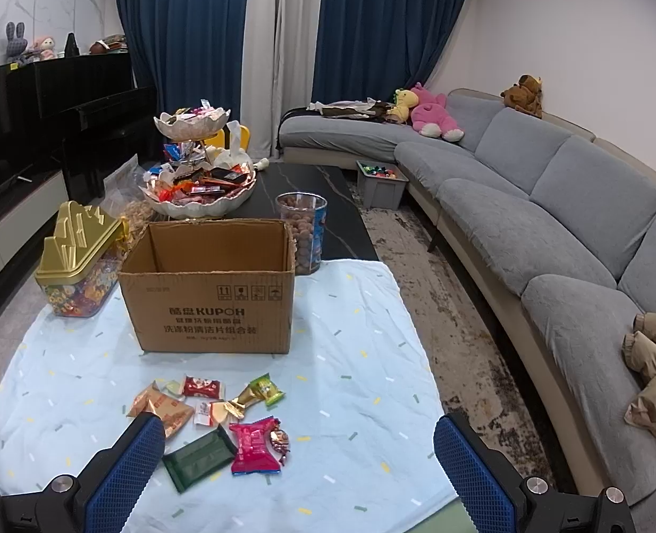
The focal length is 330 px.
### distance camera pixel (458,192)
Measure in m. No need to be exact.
1.29 metres

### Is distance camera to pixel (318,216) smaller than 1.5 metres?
yep

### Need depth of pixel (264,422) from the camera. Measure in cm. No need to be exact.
36 centimetres

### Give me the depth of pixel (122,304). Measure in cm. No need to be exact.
52 centimetres

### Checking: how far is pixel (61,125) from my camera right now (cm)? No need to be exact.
127 centimetres

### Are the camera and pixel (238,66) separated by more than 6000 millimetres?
nope

